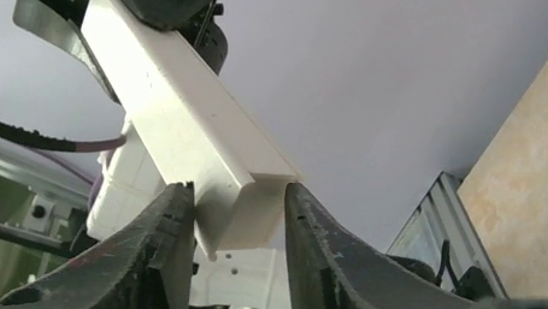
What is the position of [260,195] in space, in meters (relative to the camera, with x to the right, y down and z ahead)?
(-0.004, 0.011, 0.144)

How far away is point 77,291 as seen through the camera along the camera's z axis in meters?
0.073

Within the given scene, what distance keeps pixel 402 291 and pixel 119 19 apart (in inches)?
6.74

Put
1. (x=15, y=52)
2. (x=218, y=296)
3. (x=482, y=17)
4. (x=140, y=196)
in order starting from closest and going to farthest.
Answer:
(x=140, y=196), (x=218, y=296), (x=482, y=17), (x=15, y=52)

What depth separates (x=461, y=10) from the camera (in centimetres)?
72.1

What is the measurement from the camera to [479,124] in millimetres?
802

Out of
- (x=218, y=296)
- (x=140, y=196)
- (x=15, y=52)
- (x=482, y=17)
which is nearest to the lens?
(x=140, y=196)

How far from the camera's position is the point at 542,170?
0.616 m

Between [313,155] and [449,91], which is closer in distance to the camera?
[449,91]

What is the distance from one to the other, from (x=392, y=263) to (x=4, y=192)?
4271mm

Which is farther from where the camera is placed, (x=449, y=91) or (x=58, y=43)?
(x=449, y=91)

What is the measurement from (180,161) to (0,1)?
72.7cm

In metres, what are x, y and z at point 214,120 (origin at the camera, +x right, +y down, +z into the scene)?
(-0.018, -0.010, 0.157)

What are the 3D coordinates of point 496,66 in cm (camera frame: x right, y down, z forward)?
(32.1, -12.8, 75.7)

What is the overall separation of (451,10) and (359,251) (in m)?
0.703

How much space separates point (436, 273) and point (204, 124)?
2.129ft

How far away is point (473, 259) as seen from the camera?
67.5cm

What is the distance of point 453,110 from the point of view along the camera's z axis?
0.794 meters

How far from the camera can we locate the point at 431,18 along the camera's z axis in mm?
728

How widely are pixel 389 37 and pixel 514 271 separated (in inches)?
13.61

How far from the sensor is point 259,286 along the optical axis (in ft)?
1.782

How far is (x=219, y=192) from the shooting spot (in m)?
0.144

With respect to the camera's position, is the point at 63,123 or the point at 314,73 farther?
the point at 63,123
